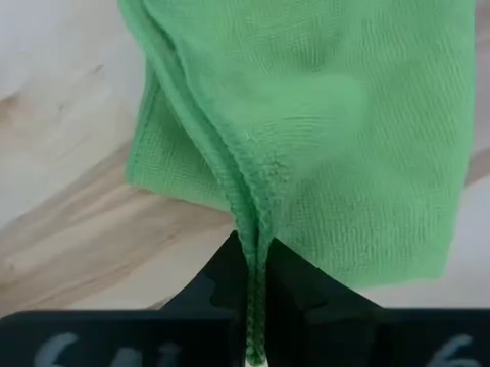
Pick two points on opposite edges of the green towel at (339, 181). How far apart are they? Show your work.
Real size ≈ 15.4 cm
Edges: (131, 181), (462, 181)
Size in pixels = 462 - 131 = 331 px
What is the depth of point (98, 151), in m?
0.17
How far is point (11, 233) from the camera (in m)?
0.18
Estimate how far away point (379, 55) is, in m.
0.15
